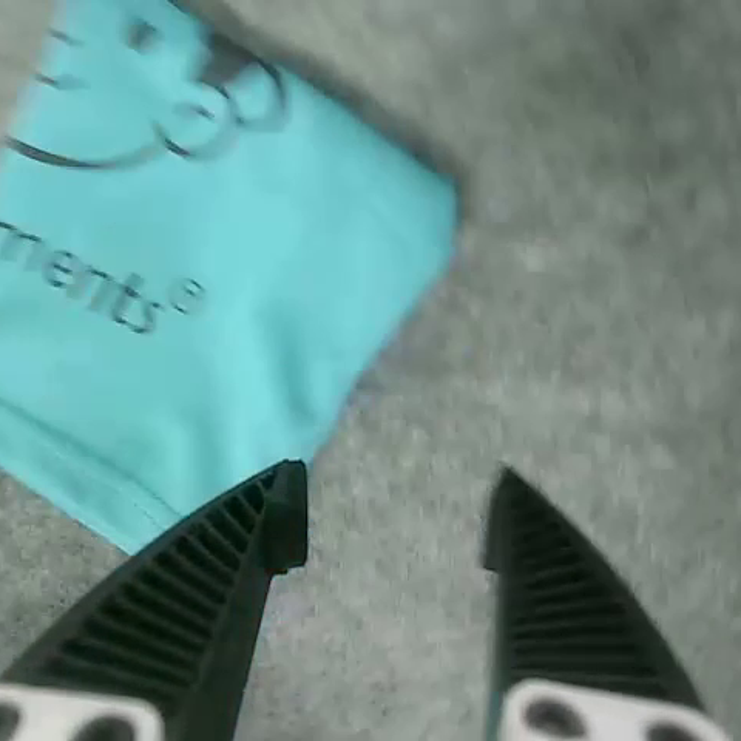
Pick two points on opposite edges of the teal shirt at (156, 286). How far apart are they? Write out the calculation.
Actual size: about 16.8 cm
Edge pixels: (29, 486), (293, 74)
Size in the image = sqrt((293 - 29)^2 + (486 - 74)^2) = 489 px
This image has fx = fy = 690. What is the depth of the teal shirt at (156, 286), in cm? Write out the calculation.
Distance from the camera = focal length * actual size / size in the image = 690 * 16.8 / 489 = 23.7 cm
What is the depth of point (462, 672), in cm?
25.7
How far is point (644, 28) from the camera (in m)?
0.215
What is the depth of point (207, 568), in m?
0.102
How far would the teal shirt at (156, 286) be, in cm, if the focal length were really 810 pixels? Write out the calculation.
Distance from the camera = focal length * actual size / size in the image = 810 * 16.8 / 489 = 27.8 cm
